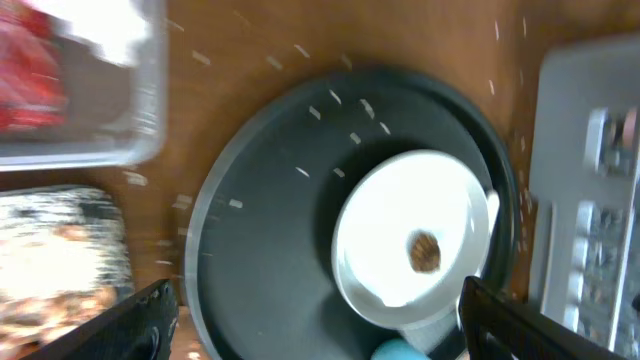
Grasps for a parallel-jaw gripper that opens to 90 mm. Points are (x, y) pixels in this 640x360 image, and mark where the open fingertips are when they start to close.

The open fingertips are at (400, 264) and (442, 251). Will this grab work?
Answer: Yes

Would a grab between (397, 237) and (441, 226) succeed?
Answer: No

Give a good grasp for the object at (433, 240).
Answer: [[395, 254], [449, 250]]

